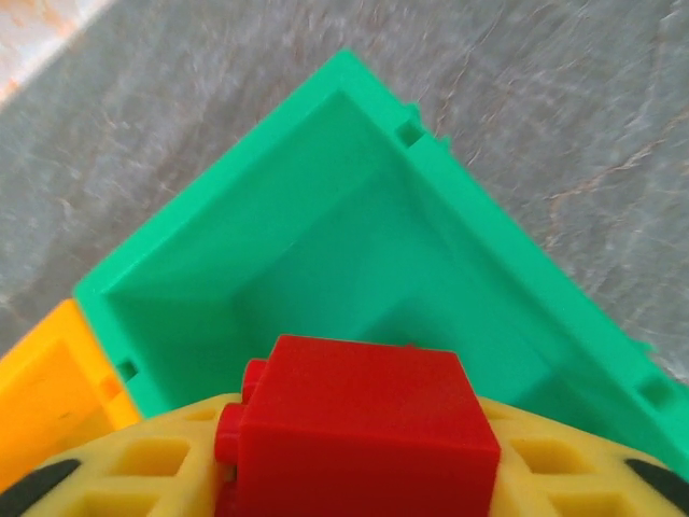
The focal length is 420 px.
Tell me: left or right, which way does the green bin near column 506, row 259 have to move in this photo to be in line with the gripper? left
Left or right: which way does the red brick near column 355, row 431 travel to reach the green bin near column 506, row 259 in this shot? right
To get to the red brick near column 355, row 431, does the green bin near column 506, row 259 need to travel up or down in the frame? down
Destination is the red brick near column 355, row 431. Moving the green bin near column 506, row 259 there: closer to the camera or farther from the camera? closer
